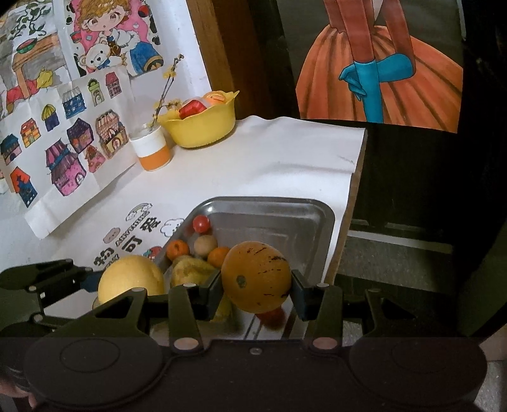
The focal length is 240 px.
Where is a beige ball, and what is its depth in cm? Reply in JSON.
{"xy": [205, 244], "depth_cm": 27.3}
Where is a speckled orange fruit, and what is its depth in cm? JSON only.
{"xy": [256, 275], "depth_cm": 12.3}
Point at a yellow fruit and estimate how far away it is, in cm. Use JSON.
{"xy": [190, 269], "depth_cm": 20.3}
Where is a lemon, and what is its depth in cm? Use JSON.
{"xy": [131, 279], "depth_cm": 15.3}
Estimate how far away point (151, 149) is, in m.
0.492
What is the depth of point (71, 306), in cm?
25.7
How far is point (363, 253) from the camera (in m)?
0.975
